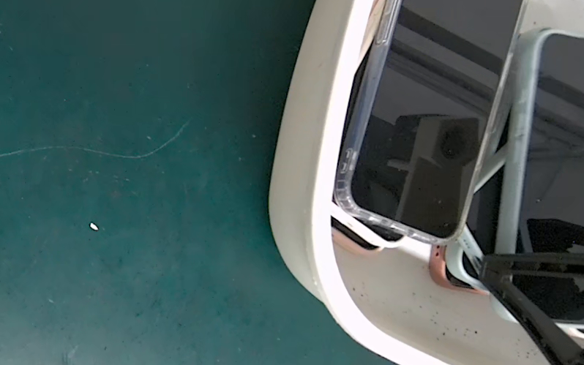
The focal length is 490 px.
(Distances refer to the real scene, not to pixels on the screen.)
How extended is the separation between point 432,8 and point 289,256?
0.145m

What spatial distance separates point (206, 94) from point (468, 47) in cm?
14.3

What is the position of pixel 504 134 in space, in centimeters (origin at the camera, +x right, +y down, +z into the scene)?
(11.3, -2.4, 34.4)

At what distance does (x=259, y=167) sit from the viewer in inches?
11.42

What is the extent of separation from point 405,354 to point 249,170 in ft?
0.381

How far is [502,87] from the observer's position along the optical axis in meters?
0.328

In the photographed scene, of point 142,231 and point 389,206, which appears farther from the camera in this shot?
point 389,206

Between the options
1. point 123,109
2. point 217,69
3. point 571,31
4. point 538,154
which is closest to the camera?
point 123,109

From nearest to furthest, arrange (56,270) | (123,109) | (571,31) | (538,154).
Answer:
(56,270), (123,109), (538,154), (571,31)

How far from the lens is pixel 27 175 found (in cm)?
21.9

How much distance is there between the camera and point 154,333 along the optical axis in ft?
0.829

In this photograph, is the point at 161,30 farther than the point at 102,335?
Yes

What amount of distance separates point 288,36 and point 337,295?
15.0 centimetres

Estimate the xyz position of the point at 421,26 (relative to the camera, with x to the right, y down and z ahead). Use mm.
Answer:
(60, -75, 299)

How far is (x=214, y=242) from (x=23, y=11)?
0.151 m

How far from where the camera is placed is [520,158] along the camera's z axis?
337 mm

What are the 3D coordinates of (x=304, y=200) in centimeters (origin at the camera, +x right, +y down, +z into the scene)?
(0.3, 0.7, 22.6)

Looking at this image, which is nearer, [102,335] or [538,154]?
[102,335]

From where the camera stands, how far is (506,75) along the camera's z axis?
330 millimetres

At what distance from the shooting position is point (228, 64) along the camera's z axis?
281 millimetres

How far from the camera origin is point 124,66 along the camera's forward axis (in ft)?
0.814

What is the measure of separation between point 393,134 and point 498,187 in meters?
0.084

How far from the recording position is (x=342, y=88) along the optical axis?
8.79 inches
